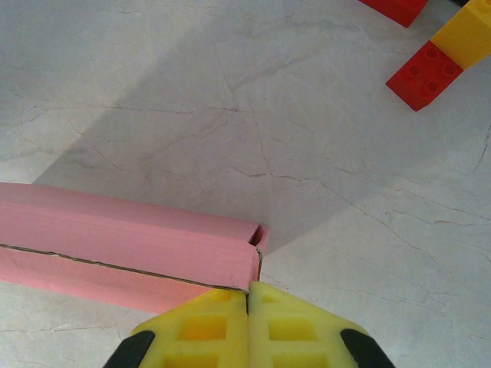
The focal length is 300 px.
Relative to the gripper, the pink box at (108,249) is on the left.
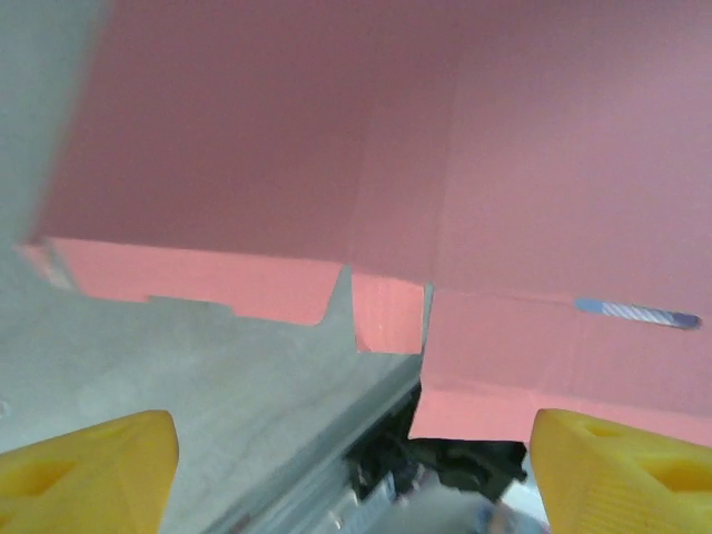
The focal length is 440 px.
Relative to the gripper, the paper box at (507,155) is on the right.
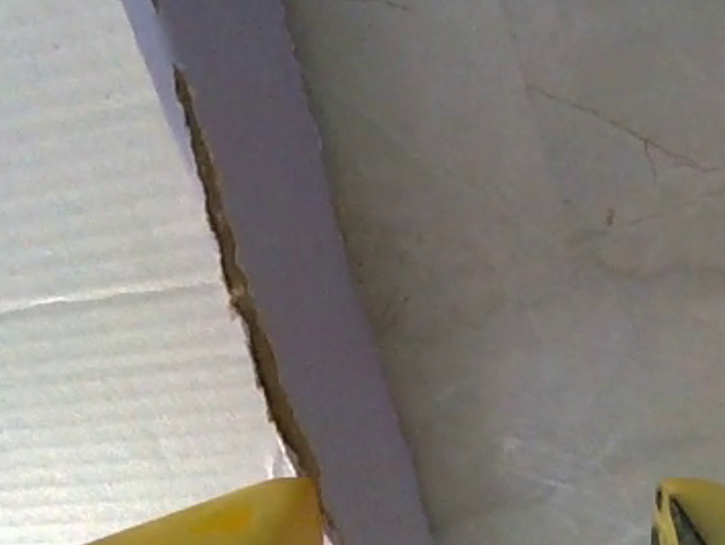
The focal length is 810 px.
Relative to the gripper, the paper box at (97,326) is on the left.
